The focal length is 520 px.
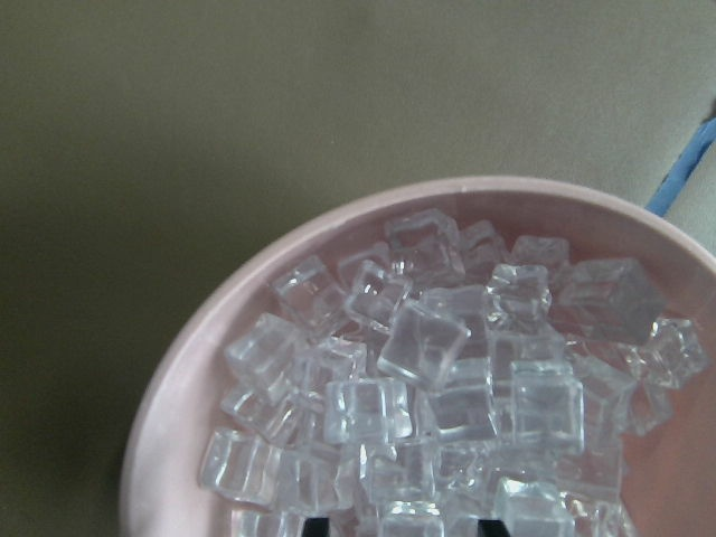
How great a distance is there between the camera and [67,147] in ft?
0.699

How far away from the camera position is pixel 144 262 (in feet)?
0.741

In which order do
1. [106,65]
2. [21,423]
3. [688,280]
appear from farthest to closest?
[21,423], [106,65], [688,280]

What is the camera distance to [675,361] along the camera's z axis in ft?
0.572

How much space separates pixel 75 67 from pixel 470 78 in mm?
162

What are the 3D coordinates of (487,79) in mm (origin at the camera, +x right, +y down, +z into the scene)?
(55, -80, 221)

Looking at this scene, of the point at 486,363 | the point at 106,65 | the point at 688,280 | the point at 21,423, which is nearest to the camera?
the point at 688,280

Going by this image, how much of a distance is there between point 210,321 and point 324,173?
0.108 meters

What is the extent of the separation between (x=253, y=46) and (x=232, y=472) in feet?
0.551

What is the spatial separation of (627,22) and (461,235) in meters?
0.123

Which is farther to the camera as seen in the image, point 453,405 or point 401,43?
point 401,43

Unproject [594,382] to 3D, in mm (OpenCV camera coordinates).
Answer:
(85, 42, 186)

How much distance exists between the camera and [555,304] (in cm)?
18.3

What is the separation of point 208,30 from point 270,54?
0.084ft

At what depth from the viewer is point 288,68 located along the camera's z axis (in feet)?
0.701

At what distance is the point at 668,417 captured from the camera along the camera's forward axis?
19.7 cm

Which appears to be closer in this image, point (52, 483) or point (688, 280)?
point (688, 280)

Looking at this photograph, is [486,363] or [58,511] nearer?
[486,363]

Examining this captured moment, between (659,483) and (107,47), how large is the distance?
279 mm

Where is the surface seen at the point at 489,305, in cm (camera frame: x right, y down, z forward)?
(4.5, 1.3, 17.7)

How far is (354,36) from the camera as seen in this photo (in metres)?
0.213

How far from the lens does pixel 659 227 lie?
0.446 feet

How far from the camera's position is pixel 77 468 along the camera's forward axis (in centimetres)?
24.4
